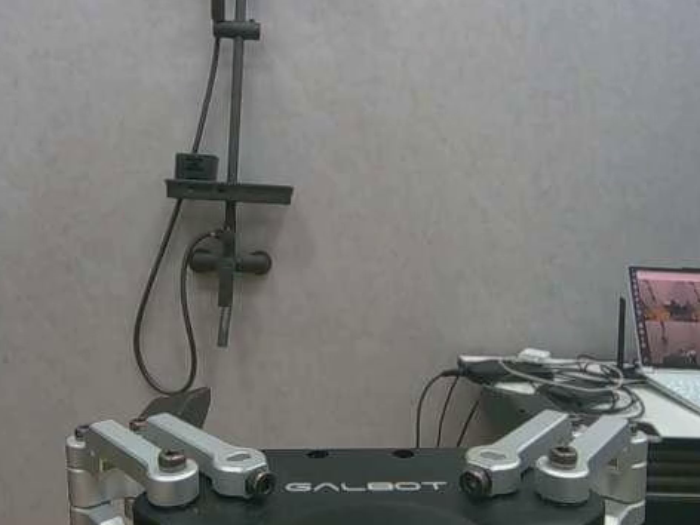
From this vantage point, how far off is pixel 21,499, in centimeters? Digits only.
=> 118
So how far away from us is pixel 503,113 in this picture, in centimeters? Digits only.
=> 124
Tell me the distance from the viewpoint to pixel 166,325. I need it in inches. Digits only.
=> 47
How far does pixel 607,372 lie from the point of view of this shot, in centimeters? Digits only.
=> 115
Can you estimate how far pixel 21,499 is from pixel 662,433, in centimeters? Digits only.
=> 131
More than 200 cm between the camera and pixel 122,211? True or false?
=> False.
